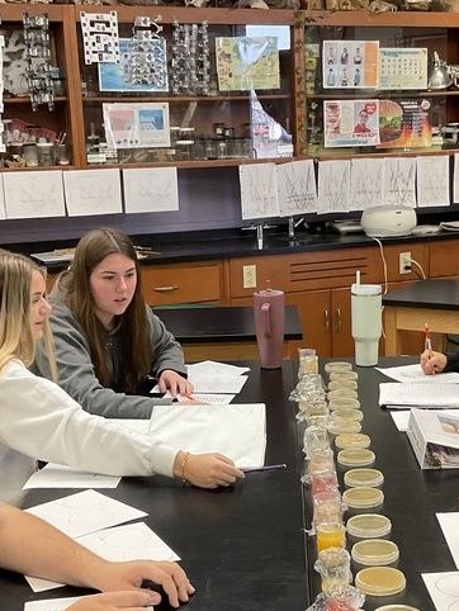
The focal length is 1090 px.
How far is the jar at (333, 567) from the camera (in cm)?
193.1
